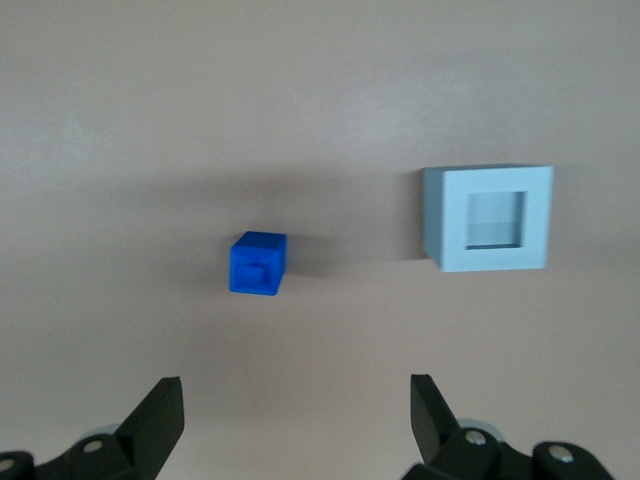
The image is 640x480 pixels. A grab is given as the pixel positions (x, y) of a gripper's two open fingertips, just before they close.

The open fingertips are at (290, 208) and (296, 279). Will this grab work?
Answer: No

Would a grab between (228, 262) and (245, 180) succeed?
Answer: No

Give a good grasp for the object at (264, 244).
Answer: [[225, 261], [292, 265]]

